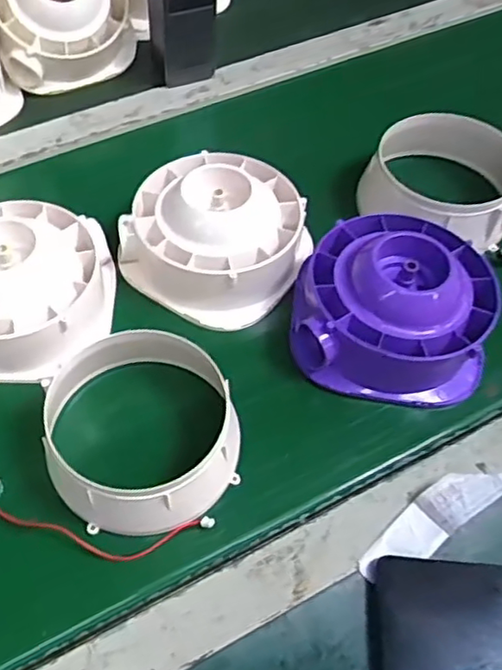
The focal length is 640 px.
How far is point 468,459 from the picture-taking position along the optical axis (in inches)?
16.87

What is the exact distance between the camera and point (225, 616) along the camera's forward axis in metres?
0.360

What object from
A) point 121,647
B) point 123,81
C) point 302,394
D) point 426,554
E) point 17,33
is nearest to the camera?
point 121,647

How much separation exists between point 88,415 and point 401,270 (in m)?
0.241

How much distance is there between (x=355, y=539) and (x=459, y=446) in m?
0.100

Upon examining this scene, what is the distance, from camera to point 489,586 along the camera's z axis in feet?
1.219

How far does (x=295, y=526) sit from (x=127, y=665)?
128 mm

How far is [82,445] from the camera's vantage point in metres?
0.437

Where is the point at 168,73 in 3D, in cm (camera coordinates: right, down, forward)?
(-8.4, -26.0, 63.9)

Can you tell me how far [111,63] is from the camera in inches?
25.85

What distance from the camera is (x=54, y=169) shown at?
31.74 inches

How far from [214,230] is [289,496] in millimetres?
238

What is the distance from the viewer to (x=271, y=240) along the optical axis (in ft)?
1.609

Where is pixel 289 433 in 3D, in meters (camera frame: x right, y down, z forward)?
(0.031, 0.082, 0.530)

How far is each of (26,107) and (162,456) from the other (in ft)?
1.314

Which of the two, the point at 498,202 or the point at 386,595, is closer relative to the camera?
the point at 386,595

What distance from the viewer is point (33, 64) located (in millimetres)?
600

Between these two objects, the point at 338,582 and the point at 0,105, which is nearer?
the point at 338,582

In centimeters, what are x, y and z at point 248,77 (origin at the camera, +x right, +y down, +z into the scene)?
(-0.4, -26.6, 66.9)

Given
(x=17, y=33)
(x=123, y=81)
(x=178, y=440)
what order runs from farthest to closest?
(x=123, y=81)
(x=17, y=33)
(x=178, y=440)

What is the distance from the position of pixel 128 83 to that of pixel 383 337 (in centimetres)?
40.6

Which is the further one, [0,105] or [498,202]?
[0,105]

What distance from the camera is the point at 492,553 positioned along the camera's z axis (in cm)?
38.7
